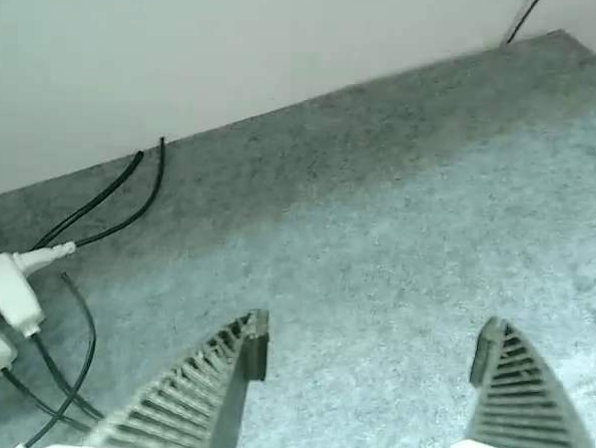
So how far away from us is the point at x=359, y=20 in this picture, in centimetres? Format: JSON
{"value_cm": 38.8}
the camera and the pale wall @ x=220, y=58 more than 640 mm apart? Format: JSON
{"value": false}
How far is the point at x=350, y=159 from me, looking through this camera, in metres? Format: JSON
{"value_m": 0.401}
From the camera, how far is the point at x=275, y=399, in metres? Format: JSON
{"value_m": 0.309}
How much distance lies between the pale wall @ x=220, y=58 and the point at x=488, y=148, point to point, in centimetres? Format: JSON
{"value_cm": 24.3}
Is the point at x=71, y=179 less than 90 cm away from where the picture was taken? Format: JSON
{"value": true}
